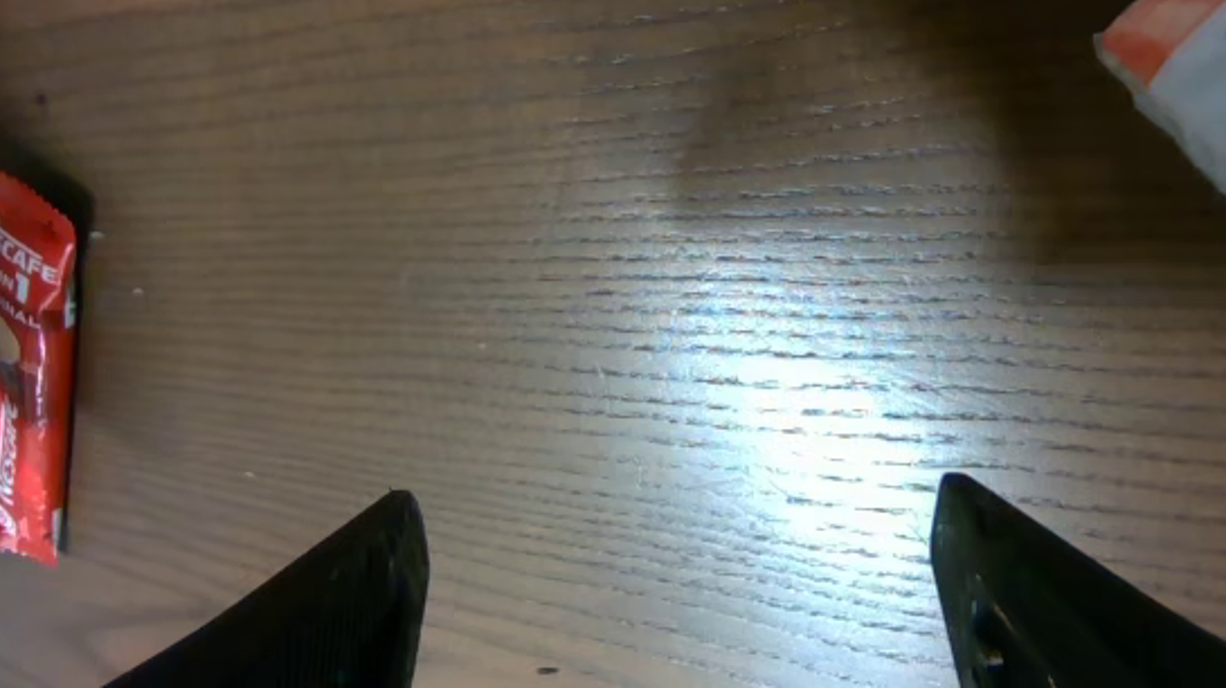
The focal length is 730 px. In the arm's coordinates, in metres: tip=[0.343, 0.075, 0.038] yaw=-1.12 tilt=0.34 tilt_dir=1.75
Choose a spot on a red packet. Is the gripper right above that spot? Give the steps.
Red packet: at (23, 241)
Going straight down, the gripper lands at: (750, 378)
Error right in the picture ≈ -0.195 m
Error up in the picture ≈ 0.010 m
Picture right, in the arm's axes = (cos(yaw), sin(yaw)) = (cos(-1.12), sin(-1.12)) = (0.436, -0.900)
Picture up, in the arm's axes = (-sin(yaw), cos(yaw)) = (0.900, 0.436)
Move = error right · picture right + error up · picture up = -0.195 · (0.436, -0.900) + 0.010 · (0.900, 0.436) = (-0.076, 0.180) m
Target = tip + move = (0.343, 0.075) + (-0.076, 0.180) = (0.267, 0.255) m
Length of the move = √((-0.076)² + 0.180²) = 0.195 m
Lined up (within 0.02 m)? 0.195 ≥ 0.02, so no
